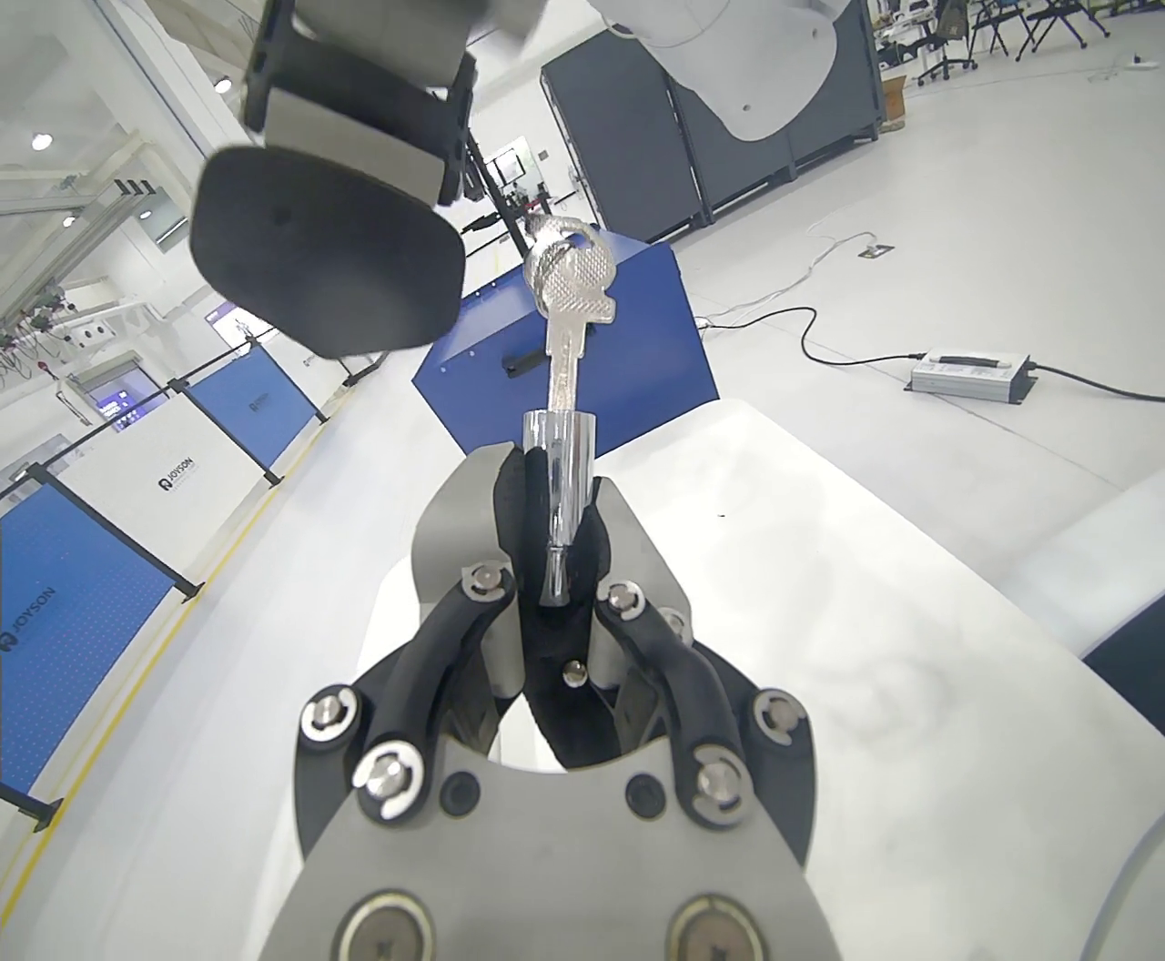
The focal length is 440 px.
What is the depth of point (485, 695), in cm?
8.4
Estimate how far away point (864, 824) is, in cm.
22.5
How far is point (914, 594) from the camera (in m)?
0.304
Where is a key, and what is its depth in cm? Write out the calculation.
Location: (568, 278)
Edge pixels: (541, 313), (614, 313)
Apparent span = 614 − 541 = 73 px
Physical span ≈ 2.0 cm
Depth = focal length × physical span ÷ apparent span = 440 × 2.0 ÷ 73 = 12.1 cm
